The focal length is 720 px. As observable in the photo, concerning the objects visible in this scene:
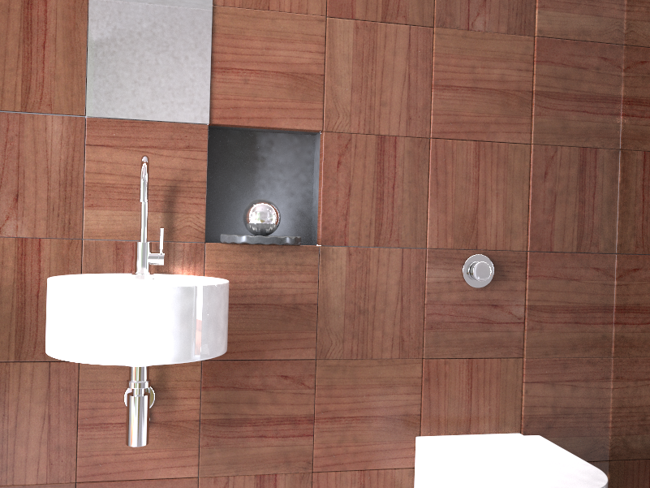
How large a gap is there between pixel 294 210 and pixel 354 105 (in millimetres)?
350

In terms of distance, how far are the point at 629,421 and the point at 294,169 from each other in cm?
123

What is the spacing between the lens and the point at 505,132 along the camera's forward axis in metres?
2.12

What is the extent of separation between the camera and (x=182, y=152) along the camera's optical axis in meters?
1.91

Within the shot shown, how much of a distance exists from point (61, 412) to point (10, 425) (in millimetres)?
126

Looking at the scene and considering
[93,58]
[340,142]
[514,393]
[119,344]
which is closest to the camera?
[119,344]

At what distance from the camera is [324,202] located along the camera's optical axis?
2.01 m

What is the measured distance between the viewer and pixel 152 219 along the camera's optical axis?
6.24ft

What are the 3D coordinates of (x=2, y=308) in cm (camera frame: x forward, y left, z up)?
(182, 82, -17)

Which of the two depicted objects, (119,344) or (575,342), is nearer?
(119,344)

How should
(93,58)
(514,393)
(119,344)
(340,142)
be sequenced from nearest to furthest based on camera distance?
1. (119,344)
2. (93,58)
3. (340,142)
4. (514,393)

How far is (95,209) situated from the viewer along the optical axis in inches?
73.5

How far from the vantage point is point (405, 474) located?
6.82 ft

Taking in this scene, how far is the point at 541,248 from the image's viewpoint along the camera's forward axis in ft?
7.05

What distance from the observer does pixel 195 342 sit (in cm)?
156

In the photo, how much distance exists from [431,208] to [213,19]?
0.80m

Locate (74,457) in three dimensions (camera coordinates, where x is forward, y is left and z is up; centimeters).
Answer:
(187, 65, -56)

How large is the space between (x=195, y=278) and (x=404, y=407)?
0.71 meters

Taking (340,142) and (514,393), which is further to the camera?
(514,393)

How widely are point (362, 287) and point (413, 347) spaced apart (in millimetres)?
233

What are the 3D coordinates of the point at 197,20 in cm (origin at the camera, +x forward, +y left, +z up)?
(191, 34, 59)

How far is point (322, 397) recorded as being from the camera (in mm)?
2017

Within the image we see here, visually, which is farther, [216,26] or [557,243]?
[557,243]
